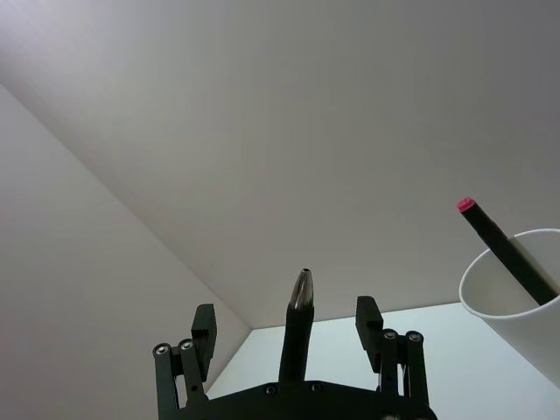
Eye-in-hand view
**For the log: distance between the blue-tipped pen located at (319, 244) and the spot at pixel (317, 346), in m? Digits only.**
not in frame

**Which one is more in the foreground, the spot at pixel (228, 296) or the spot at pixel (227, 229)?**
spot at pixel (227, 229)

**Estimate how far the spot at pixel (245, 141) lies from the pen located at (297, 326) in the physical scene. Give it in m. Digits only.**
0.353

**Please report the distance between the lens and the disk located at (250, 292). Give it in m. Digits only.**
not in frame

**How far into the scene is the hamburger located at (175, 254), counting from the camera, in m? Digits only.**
no hamburger in this image

